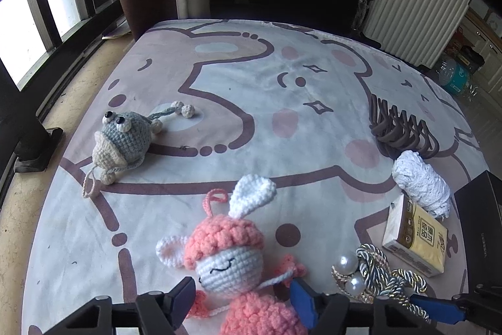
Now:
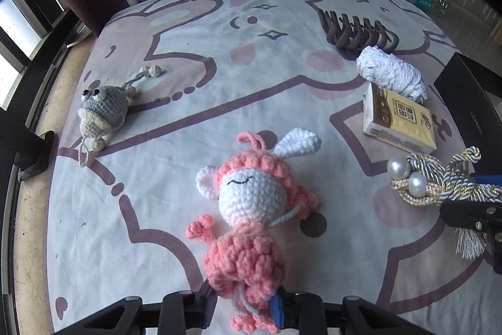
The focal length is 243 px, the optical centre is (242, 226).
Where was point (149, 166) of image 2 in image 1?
[159, 227]
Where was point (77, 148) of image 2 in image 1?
[84, 170]
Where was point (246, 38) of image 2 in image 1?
[291, 103]
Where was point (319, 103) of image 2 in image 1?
[348, 204]
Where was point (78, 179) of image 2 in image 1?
[77, 207]
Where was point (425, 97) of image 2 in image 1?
[446, 216]
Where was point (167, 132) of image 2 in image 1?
[187, 192]
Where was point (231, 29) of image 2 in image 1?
[277, 86]
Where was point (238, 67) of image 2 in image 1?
[277, 137]
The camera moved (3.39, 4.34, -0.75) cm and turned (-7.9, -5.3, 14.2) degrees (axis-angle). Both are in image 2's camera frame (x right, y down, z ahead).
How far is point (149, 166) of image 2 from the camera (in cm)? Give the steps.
In image 1: (159, 227)
Lens distortion: too large to triangulate
Depth ≈ 21.0 cm
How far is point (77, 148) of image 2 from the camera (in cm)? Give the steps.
In image 1: (84, 170)
Lens distortion: too large to triangulate
Depth ≈ 23.1 cm
